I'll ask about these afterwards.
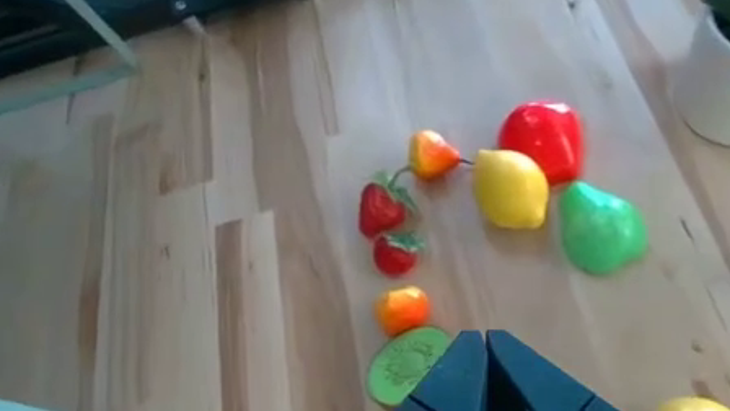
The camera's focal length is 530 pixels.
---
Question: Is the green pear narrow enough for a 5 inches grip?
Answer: yes

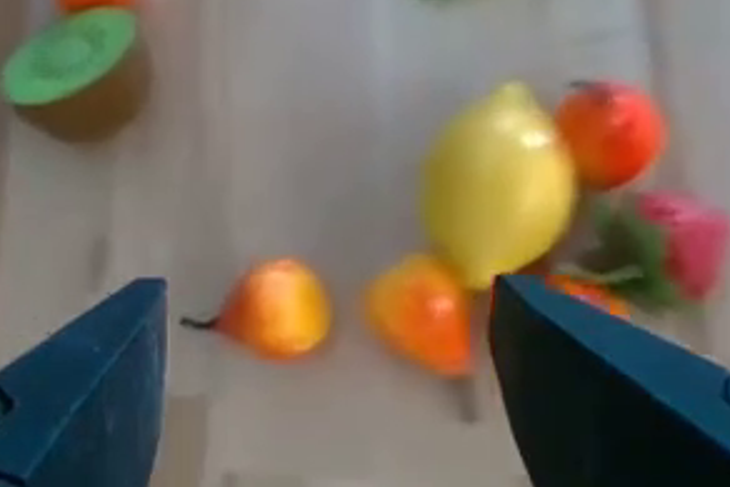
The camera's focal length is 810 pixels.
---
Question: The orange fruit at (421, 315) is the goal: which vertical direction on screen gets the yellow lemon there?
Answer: down

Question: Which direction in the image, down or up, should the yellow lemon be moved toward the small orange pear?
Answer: down

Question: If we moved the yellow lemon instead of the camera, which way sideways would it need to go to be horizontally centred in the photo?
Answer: left

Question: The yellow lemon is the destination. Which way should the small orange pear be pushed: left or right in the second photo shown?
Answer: right

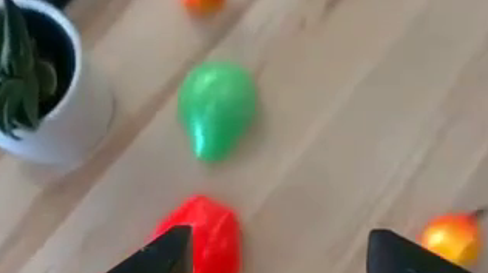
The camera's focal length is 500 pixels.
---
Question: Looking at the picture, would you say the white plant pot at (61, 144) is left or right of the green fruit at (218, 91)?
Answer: left

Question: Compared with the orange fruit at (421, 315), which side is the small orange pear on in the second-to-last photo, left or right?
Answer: left

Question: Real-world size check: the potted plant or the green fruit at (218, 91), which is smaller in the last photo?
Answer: the green fruit

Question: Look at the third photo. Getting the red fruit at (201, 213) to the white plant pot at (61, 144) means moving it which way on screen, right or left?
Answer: left

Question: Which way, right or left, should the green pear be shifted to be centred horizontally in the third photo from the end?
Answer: left

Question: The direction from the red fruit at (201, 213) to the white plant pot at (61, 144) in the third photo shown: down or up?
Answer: up

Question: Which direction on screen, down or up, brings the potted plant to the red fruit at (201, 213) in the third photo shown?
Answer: down

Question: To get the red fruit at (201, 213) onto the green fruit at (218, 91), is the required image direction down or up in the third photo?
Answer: up

